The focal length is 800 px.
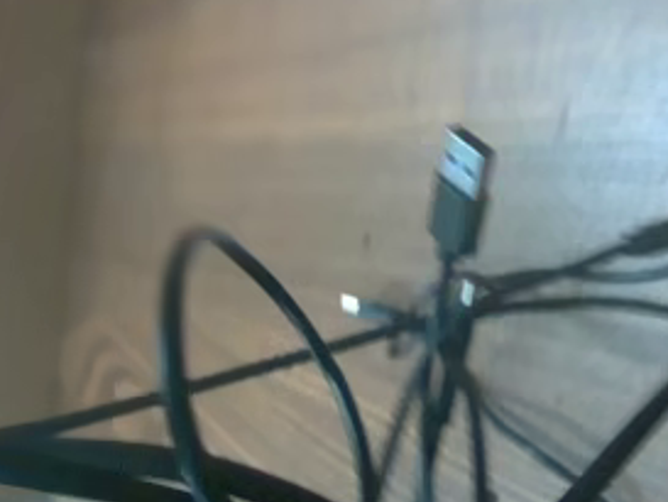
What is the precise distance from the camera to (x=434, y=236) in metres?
0.37

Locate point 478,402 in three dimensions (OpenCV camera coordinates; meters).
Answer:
(0.063, 0.066, 0.339)

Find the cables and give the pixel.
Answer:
[446, 304]

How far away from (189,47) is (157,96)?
71 mm

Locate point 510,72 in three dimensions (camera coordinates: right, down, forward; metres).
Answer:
(0.076, -0.076, 0.337)

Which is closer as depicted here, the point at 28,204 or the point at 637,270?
the point at 637,270

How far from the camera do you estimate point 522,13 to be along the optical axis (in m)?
0.33

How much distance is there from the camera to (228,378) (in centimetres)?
55.5

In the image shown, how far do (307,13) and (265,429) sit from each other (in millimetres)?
259

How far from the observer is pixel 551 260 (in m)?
0.31

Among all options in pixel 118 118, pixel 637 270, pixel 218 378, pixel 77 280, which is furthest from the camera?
pixel 77 280

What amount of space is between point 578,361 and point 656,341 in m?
0.04

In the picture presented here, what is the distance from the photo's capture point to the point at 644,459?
0.27 m

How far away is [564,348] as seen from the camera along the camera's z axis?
0.986ft

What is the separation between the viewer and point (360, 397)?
0.42 m

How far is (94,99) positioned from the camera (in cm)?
87.2

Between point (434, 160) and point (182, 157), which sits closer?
point (434, 160)

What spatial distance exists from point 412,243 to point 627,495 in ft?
0.53
